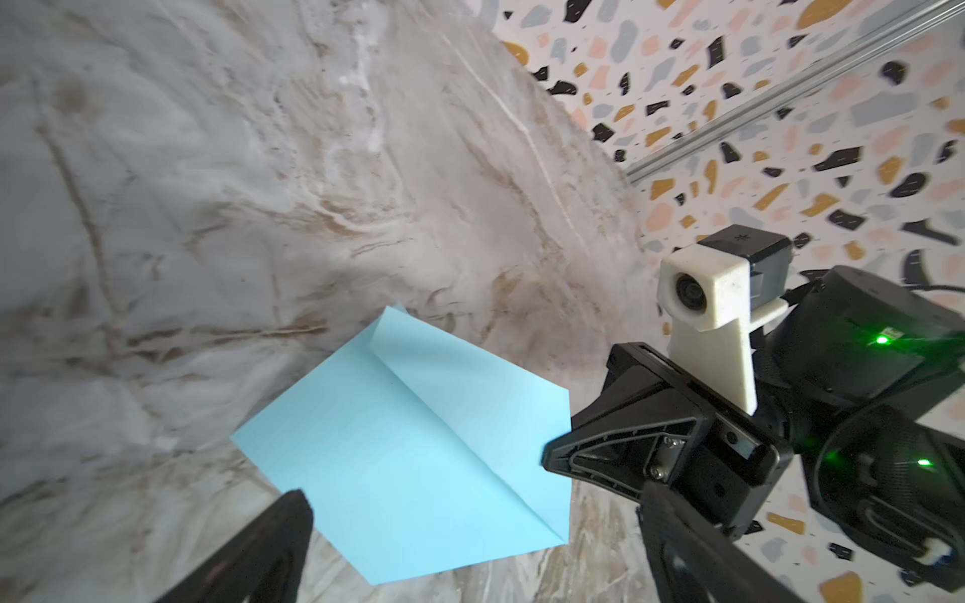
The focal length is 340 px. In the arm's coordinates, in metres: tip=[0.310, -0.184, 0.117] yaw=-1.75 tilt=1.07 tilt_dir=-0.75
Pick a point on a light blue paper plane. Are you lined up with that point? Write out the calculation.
Light blue paper plane: at (410, 434)
Where the gripper would land if lowered straight down: (348, 495)
Error right in the image ≈ 0.008 m
Error up in the image ≈ 0.022 m
Image right, in the arm's axes = (cos(yaw), sin(yaw)) = (cos(-1.75), sin(-1.75)) = (-0.178, -0.984)
Image up, in the arm's axes = (-sin(yaw), cos(yaw)) = (0.984, -0.178)
Move = error right · image right + error up · image up = 0.008 · (-0.178, -0.984) + 0.022 · (0.984, -0.178) = (0.020, -0.012) m
New position = tip + move = (0.310, -0.184) + (0.020, -0.012) = (0.330, -0.196) m
Length of the move = √(0.020² + (-0.012)²) = 0.023 m
Lined up (within 0.02 m)? 0.023 ≥ 0.02, so no
